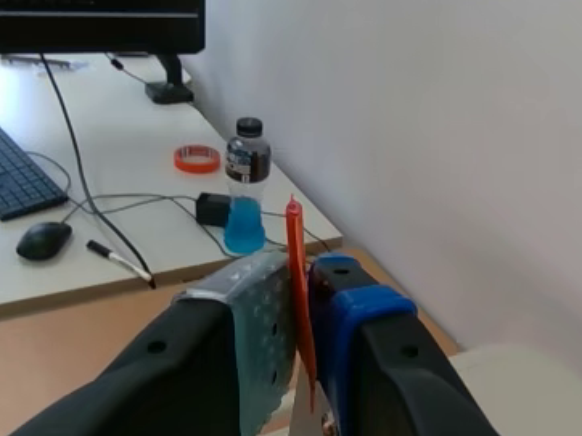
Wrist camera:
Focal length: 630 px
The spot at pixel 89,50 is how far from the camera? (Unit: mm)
Maybe 1303mm.
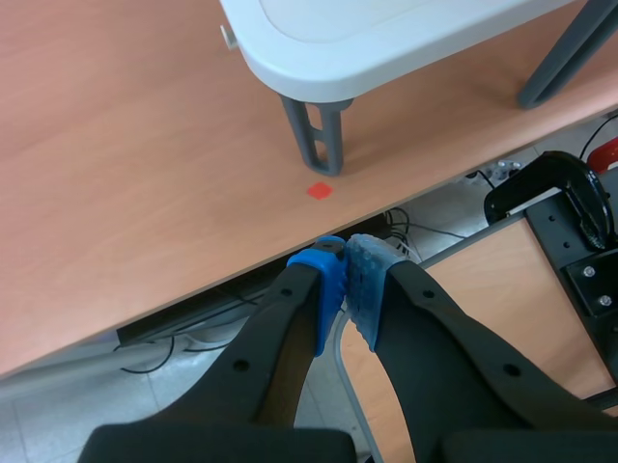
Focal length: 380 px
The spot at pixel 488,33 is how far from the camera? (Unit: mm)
Maybe 232mm.
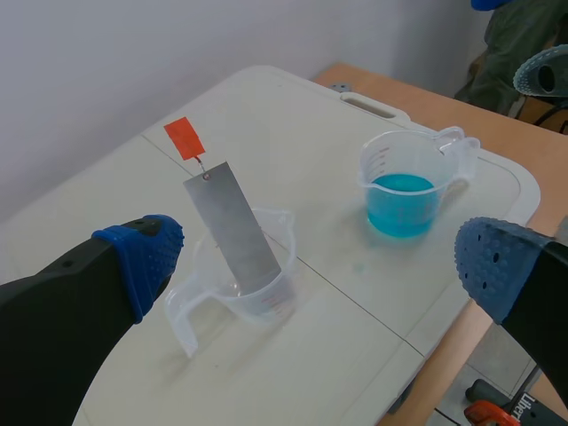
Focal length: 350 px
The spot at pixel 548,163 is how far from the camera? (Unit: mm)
Maybe 703mm.
